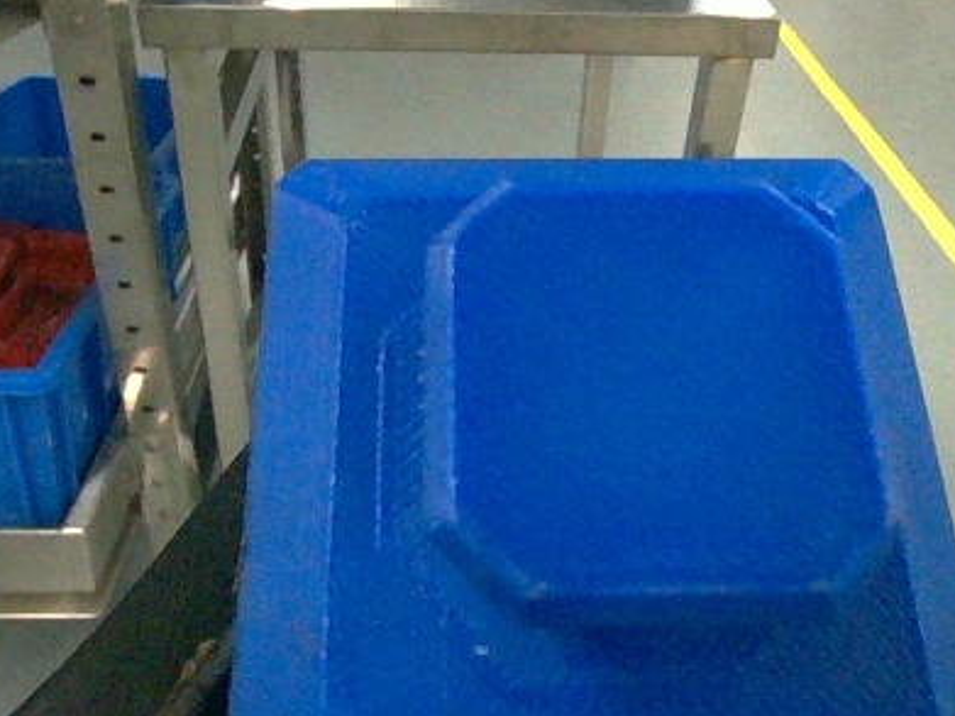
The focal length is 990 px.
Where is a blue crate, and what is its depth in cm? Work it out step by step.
Position in the image: (694, 533)
Edges: (252, 469), (939, 469)
Span in pixels = 939 - 252 = 687 px
Real span: about 4.4 cm
Distance = focal length * real span / span in pixels = 990 * 4.4 / 687 = 6.3 cm
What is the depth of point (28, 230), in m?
1.216
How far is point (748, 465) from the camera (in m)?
0.063
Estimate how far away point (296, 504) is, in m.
0.062
